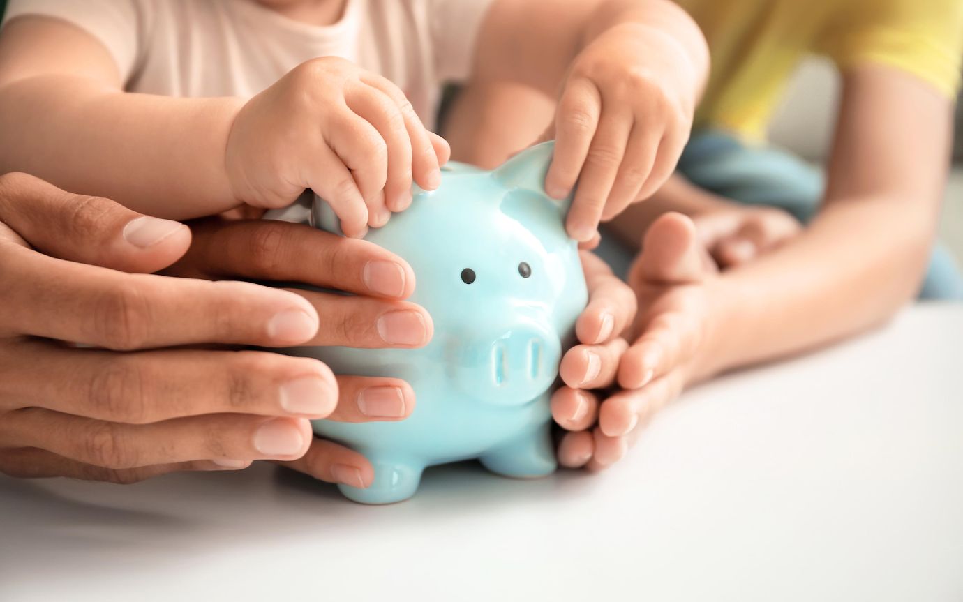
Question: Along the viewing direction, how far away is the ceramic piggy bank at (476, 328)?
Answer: 46.5 cm

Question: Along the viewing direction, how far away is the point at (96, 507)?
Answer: 48.8 cm

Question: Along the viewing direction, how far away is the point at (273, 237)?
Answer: 48.0 cm

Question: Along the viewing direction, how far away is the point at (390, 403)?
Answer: 45.9 cm

